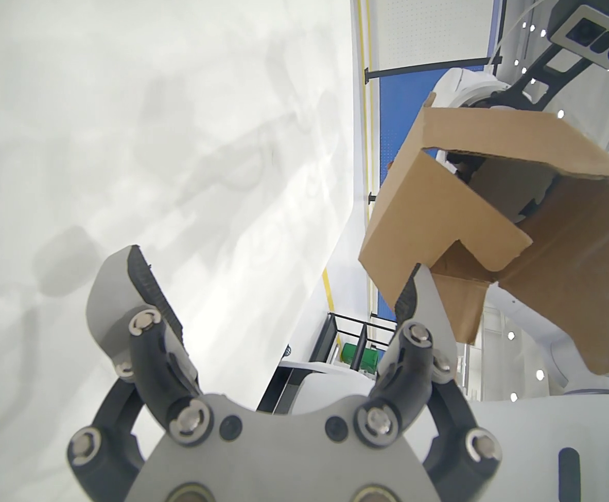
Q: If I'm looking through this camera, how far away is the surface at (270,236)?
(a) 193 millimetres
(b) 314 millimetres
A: (b)
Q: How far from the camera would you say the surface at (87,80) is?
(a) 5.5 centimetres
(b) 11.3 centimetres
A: (b)
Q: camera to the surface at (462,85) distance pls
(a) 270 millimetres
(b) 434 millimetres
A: (a)
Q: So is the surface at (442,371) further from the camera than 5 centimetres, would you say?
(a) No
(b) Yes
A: (b)
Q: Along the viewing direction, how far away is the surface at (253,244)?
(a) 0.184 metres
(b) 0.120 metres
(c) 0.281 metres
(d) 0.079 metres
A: (c)
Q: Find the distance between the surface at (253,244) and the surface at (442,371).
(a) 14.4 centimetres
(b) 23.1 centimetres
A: (b)
